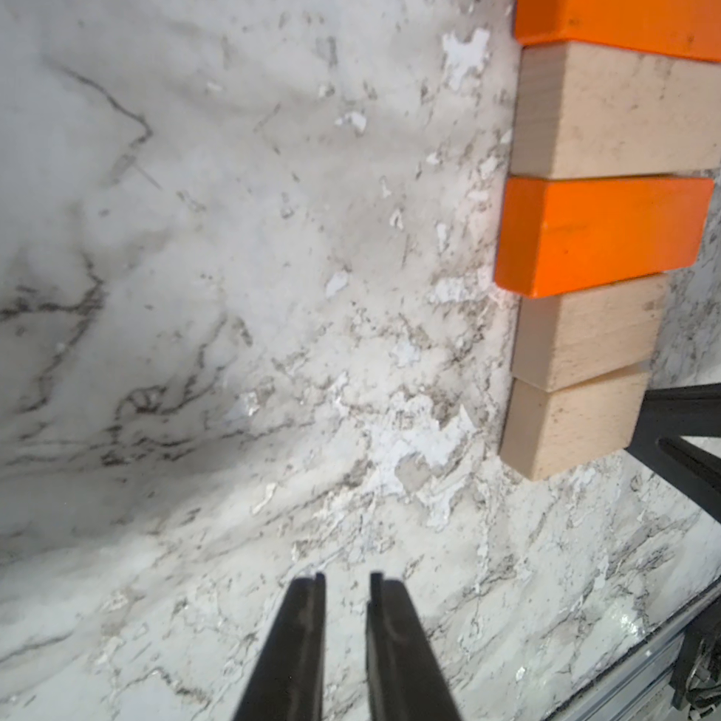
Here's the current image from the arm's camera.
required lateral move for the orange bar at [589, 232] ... right
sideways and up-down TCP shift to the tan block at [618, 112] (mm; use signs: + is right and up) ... [74, 74]
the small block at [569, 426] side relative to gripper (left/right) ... right
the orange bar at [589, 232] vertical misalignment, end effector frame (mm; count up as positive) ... 45
